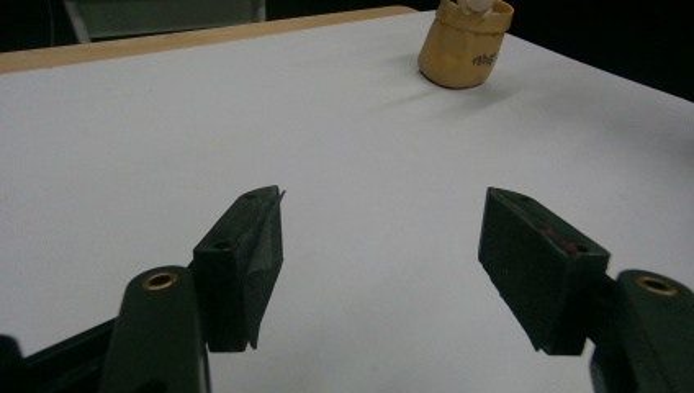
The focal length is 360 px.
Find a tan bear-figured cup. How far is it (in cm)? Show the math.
Position in the image: (459, 53)
Opposite edges: (431, 27), (497, 53)
Apparent span = sqrt((497 - 431)^2 + (53 - 27)^2) = 71 px
Actual span: about 7.4 cm
Depth = focal length * actual span / apparent span = 360 * 7.4 / 71 = 37.5 cm
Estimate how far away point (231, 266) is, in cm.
6.9
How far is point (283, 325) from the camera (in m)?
0.169
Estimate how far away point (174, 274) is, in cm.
6.9
